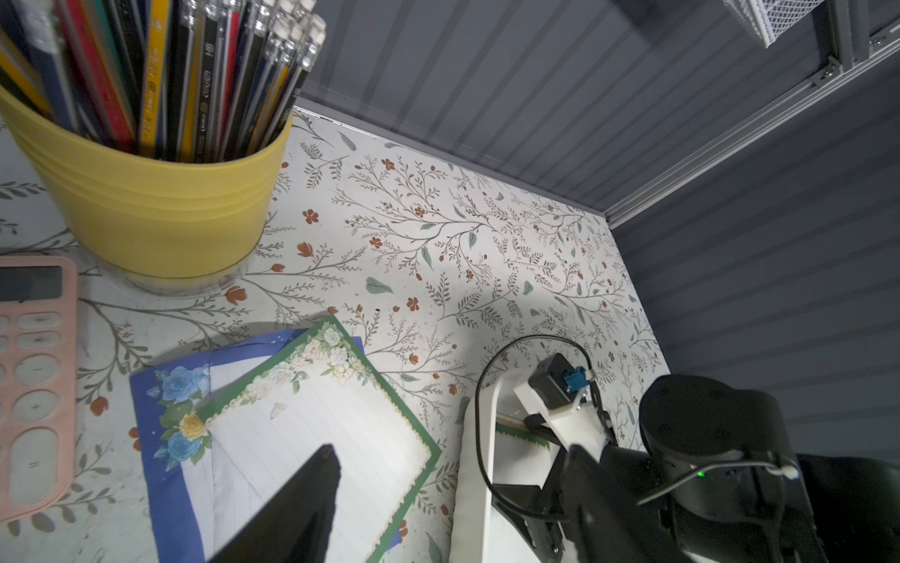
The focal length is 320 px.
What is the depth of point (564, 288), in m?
0.562
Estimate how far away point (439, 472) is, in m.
0.306
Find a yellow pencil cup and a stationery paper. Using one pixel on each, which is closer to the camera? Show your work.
Yellow pencil cup: pixel (170, 221), depth ≈ 16.1 cm
Stationery paper: pixel (314, 397), depth ≈ 26.1 cm
Depths: 16.1 < 26.1
Closer: yellow pencil cup
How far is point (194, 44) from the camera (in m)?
0.149
